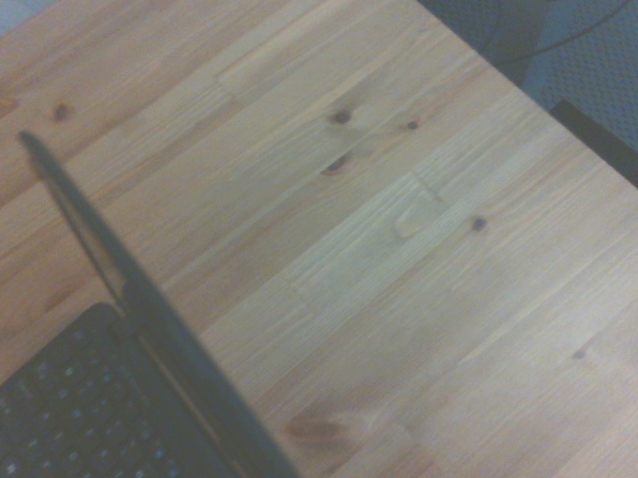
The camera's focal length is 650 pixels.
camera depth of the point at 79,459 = 44.0 centimetres.
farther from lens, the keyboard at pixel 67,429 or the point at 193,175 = The point at 193,175.
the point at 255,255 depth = 50.1 centimetres.
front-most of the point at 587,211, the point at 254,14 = The point at 587,211.
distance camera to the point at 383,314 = 47.3 centimetres.
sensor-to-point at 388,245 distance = 49.5 centimetres.
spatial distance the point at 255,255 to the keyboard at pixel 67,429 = 17.9 centimetres.
